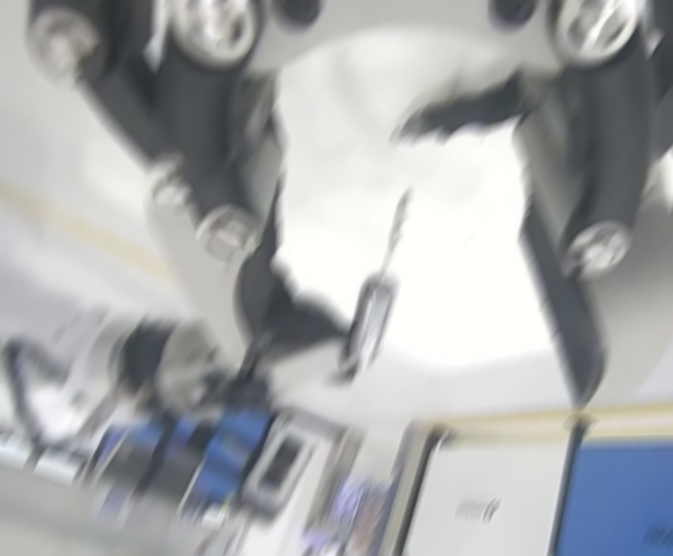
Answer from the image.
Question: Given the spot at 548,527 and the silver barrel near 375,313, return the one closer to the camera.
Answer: the silver barrel near 375,313

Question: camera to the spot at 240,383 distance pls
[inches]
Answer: 11.6 inches

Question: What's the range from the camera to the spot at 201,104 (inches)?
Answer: 3.1 inches

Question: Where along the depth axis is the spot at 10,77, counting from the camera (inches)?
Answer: 83.8 inches

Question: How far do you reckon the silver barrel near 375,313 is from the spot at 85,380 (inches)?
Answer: 8.3 inches

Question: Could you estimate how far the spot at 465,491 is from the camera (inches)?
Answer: 132.7 inches

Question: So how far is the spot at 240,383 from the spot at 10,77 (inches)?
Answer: 90.2 inches

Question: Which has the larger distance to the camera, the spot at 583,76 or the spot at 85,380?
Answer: the spot at 85,380

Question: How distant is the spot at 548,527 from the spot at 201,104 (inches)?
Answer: 127.0 inches

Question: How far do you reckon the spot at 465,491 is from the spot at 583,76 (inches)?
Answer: 146.8 inches

